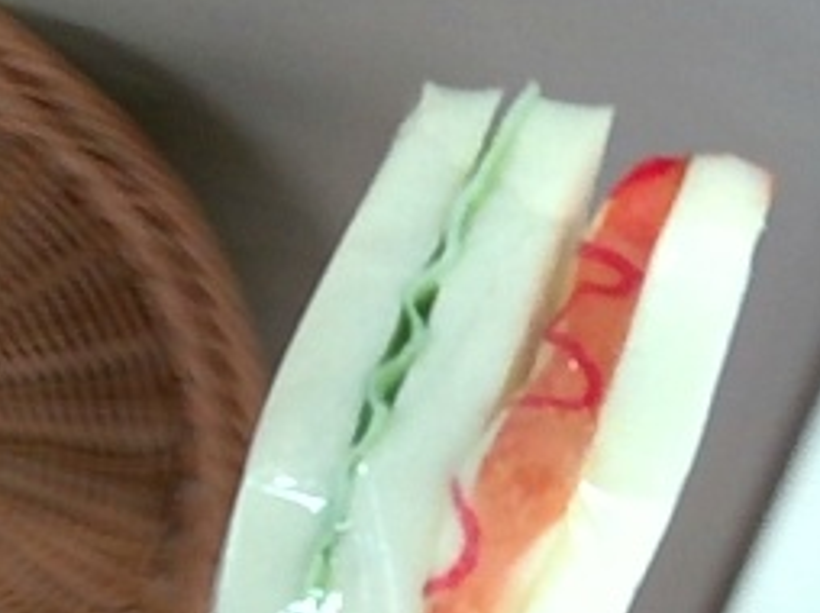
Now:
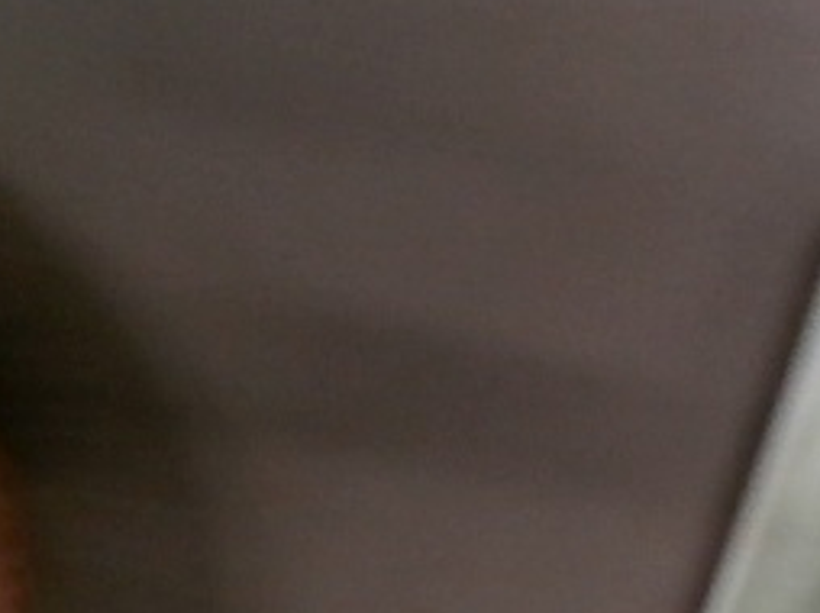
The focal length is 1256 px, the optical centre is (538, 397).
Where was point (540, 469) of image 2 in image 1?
hidden
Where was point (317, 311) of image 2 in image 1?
hidden
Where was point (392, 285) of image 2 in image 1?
hidden
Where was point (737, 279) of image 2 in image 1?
out of view
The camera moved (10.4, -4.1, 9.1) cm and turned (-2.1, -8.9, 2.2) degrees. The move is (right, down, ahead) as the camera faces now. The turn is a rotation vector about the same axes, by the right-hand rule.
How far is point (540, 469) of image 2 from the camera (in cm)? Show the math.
Same point in image 1: hidden, so can't triangulate
Depth ~ 31.1 cm
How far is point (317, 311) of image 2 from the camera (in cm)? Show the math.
Same point in image 1: hidden, so can't triangulate
Depth ~ 30.7 cm
